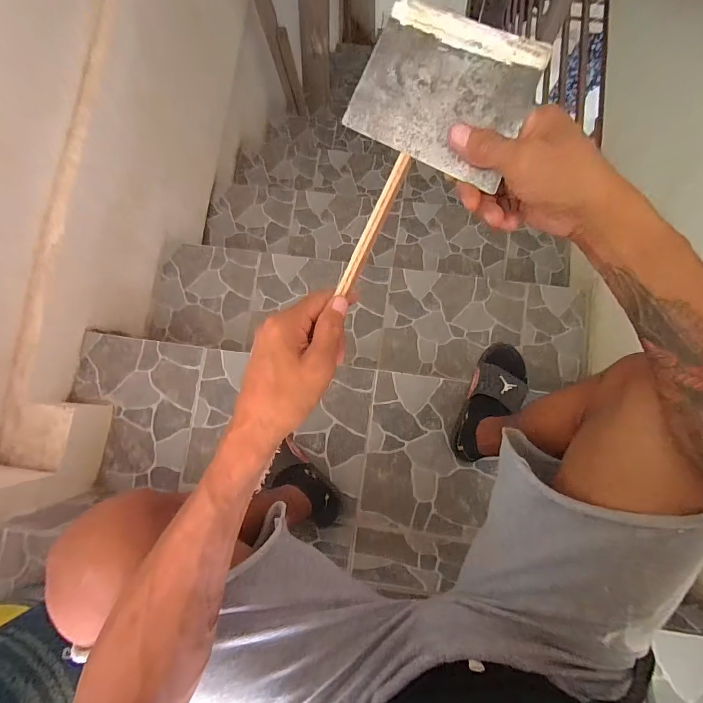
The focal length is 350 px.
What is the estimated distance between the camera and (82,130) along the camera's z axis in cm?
76.4

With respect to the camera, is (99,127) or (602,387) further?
(99,127)

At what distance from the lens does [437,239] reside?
3.918 feet

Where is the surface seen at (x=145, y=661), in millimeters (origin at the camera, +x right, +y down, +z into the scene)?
(-131, 198, 228)

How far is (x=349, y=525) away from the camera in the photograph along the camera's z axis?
0.72 m

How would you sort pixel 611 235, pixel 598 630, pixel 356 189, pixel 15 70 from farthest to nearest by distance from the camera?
1. pixel 356 189
2. pixel 15 70
3. pixel 598 630
4. pixel 611 235

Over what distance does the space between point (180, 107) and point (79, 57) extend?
0.26 m

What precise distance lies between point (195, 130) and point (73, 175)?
461 millimetres

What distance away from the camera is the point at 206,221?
125.7cm

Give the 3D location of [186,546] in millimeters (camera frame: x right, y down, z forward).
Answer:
(-110, 131, 239)

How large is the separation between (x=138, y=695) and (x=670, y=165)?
986mm

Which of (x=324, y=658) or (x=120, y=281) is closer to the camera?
(x=324, y=658)

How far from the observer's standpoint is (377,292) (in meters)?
1.00

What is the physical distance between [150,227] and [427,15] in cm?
89.4

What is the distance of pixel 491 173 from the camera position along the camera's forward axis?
0.27 m

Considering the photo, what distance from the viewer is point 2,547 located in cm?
54.9

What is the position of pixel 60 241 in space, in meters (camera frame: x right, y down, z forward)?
(-0.598, -0.228, 0.741)

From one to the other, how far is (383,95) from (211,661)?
48.9cm

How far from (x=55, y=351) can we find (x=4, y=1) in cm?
63.6

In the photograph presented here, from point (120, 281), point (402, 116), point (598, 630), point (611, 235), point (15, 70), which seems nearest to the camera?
point (611, 235)

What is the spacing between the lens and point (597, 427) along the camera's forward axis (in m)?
0.33

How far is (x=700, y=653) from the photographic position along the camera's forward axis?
0.48m

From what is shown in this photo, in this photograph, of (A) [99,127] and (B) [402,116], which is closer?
(B) [402,116]
